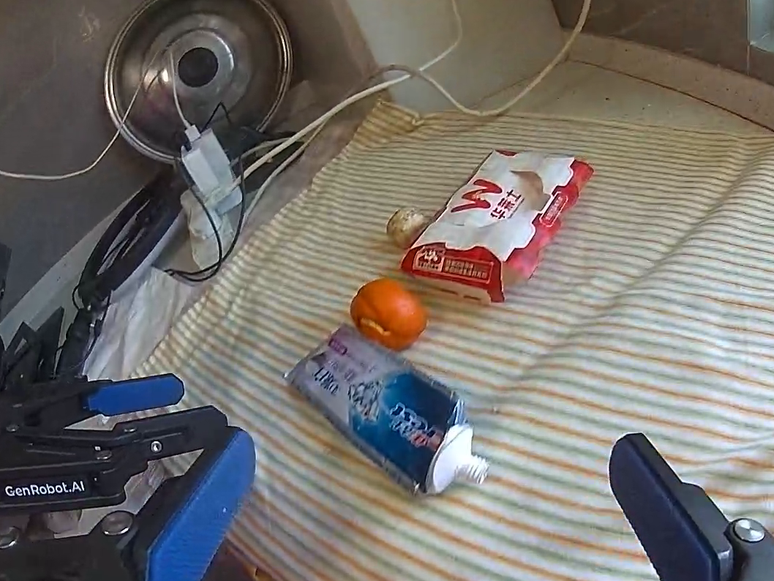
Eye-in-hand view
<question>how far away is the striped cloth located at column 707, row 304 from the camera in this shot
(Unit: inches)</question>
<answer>9.4</answer>
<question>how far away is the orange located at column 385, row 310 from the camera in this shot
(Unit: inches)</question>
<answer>11.0</answer>
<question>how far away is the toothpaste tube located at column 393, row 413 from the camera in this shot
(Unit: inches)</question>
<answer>9.4</answer>
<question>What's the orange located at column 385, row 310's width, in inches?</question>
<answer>1.9</answer>
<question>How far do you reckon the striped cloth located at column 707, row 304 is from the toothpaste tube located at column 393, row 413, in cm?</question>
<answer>19.9</answer>
